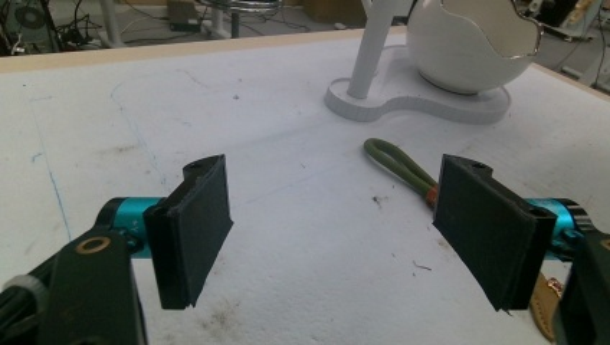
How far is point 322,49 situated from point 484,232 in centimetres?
36.8

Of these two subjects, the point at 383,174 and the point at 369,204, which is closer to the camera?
the point at 369,204

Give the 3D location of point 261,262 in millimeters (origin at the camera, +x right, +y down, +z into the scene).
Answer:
(-24, 48, 167)

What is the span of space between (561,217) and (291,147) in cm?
18.6

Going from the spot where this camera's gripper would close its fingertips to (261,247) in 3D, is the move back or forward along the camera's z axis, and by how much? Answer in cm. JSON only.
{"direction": "forward", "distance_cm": 6.1}

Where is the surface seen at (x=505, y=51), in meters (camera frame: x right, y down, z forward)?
(0.228, -0.138, 0.352)

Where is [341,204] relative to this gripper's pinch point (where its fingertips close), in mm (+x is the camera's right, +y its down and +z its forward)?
(15, 14, 96)

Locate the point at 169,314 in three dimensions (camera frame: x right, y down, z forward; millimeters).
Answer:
(-61, 64, 140)

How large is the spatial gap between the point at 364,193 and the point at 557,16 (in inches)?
170.51

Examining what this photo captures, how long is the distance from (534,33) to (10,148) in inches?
18.44

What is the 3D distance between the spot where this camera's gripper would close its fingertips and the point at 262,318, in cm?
7.6

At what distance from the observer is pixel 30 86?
0.790 ft

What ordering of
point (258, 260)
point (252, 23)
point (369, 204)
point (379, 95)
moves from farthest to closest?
point (252, 23) → point (379, 95) → point (369, 204) → point (258, 260)

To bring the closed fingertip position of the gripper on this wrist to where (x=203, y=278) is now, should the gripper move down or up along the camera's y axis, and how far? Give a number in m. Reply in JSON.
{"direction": "down", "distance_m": 0.021}

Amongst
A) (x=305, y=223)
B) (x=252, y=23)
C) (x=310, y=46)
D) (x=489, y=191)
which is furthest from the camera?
(x=252, y=23)

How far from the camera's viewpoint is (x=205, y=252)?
0.276 ft

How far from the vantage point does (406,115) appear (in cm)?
31.7

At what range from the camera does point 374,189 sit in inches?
8.95

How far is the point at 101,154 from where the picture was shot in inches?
8.00

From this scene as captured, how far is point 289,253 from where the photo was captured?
0.572 ft

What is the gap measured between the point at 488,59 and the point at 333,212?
22.4cm

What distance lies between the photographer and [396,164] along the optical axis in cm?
23.7

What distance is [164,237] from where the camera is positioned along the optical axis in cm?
7.0

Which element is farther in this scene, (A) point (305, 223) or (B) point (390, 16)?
(B) point (390, 16)

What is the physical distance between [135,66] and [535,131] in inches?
16.64

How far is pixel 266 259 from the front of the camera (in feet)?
0.56

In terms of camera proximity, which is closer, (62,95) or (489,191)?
(489,191)
